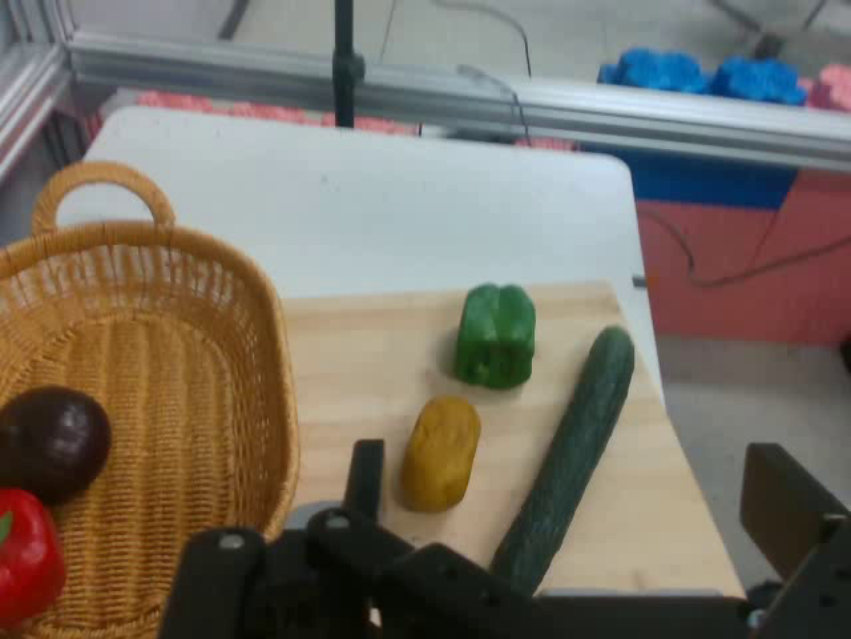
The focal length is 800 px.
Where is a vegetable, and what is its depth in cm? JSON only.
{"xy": [524, 555], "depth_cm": 54.0}
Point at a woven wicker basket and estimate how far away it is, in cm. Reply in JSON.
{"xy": [146, 316], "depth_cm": 67.9}
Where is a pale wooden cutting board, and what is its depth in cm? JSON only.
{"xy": [370, 356], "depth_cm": 68.0}
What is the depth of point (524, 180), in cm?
87.2
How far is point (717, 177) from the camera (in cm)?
134.7
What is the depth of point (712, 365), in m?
1.56
